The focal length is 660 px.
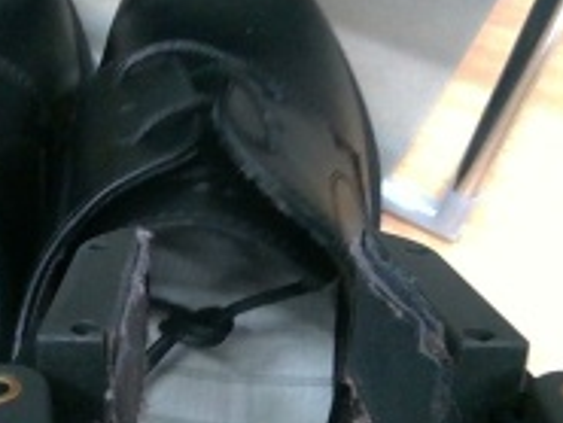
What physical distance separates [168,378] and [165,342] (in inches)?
0.63

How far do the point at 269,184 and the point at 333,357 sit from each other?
8.9cm

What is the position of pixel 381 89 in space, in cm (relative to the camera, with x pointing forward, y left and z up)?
(30.0, -4.2, 5.2)

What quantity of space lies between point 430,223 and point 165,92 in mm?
140

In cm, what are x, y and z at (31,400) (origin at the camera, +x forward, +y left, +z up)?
(6.5, 2.6, -2.0)

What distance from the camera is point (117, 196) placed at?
0.405ft

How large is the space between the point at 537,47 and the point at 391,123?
10.4 cm

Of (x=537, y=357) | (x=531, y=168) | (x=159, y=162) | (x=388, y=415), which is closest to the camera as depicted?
(x=388, y=415)

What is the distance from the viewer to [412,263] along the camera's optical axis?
95 millimetres

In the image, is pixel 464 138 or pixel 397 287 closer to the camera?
pixel 397 287

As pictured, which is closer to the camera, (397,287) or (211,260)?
(397,287)

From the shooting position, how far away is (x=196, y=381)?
186 millimetres

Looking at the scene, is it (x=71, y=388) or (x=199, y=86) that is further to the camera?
(x=199, y=86)

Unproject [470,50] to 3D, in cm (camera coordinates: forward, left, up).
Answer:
(31.7, -8.3, 7.2)

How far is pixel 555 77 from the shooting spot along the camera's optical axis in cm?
31.3

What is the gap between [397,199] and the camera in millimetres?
265

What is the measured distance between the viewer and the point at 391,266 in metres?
0.10

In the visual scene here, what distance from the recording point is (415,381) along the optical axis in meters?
0.08

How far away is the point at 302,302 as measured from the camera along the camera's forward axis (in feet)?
0.65

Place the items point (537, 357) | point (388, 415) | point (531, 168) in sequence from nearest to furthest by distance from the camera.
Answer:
point (388, 415)
point (537, 357)
point (531, 168)

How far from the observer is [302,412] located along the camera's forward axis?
18.3cm

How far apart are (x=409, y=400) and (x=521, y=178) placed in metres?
0.21

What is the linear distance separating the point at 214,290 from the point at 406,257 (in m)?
0.09
